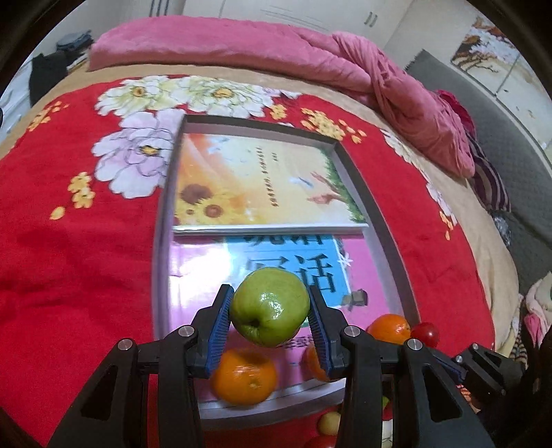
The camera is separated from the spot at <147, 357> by 62 mm.
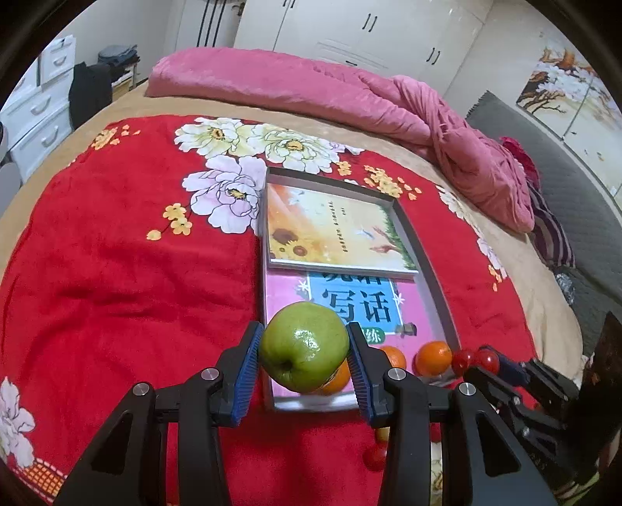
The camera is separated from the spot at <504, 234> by 600 mm.
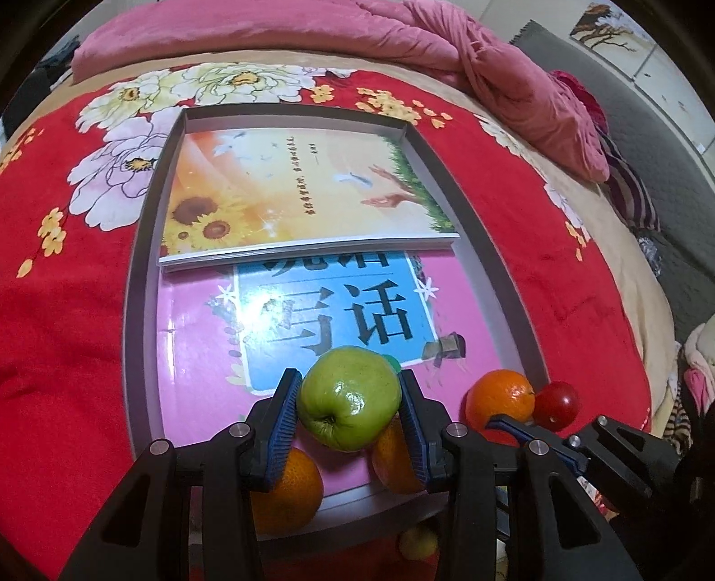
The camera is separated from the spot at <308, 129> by 222 mm.
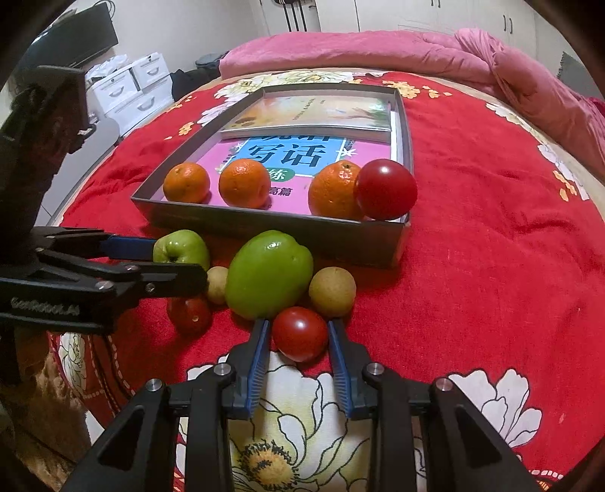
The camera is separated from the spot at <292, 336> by 103 mm.
